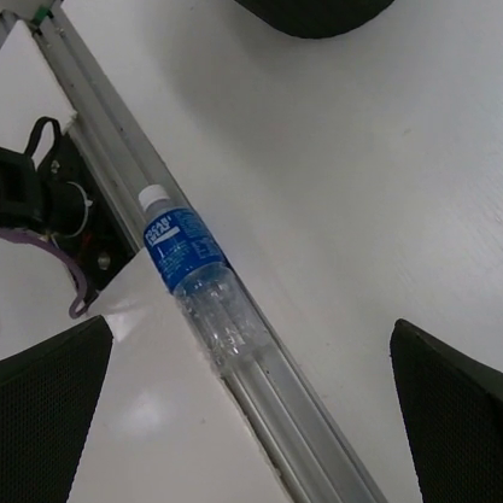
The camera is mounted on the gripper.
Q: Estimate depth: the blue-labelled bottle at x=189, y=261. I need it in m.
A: 0.448 meters.
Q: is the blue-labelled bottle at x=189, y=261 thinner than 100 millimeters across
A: Yes.
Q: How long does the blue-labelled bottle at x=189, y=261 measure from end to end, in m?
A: 0.207 meters.
